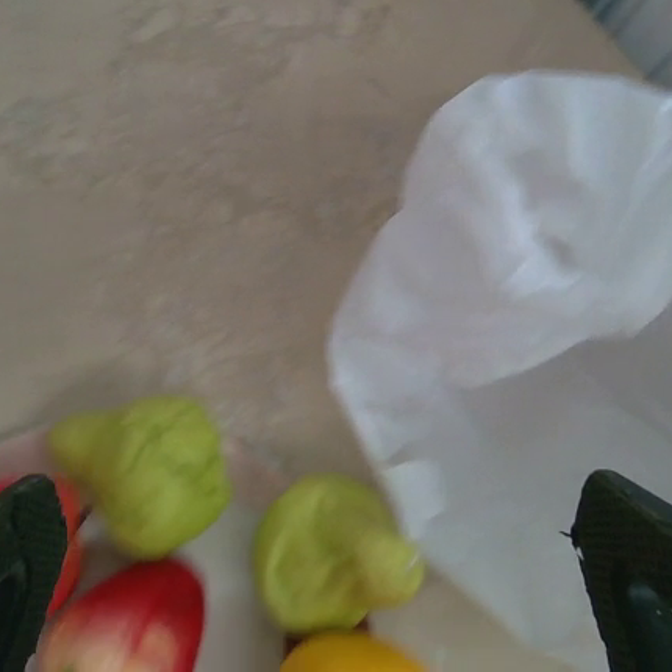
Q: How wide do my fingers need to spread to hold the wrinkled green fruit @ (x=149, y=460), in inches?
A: 2.3 inches
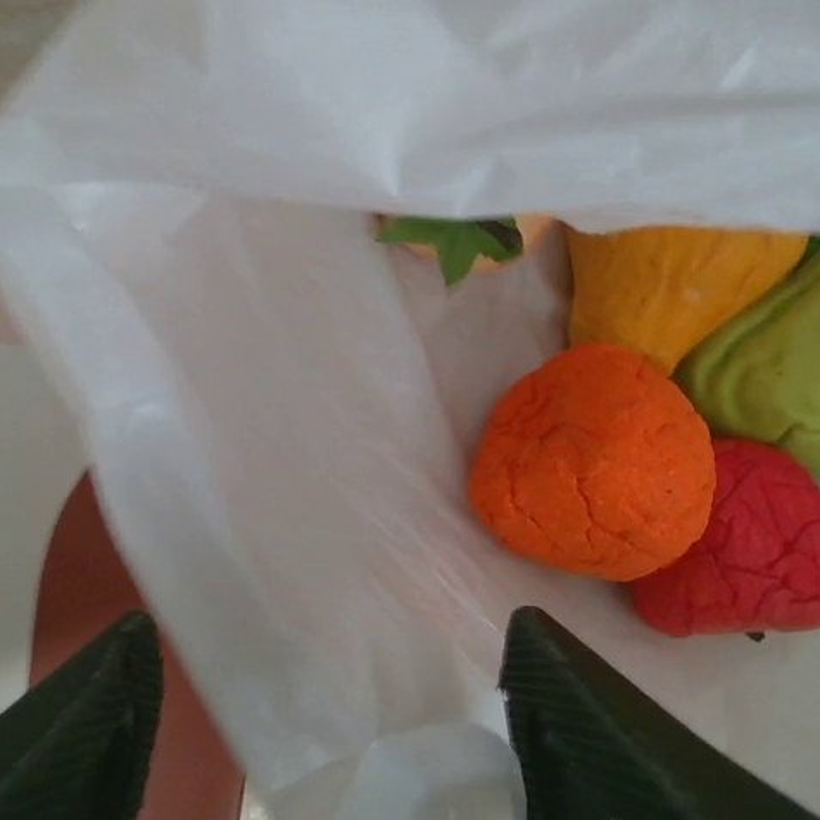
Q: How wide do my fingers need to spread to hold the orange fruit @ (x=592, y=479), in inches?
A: 2.3 inches
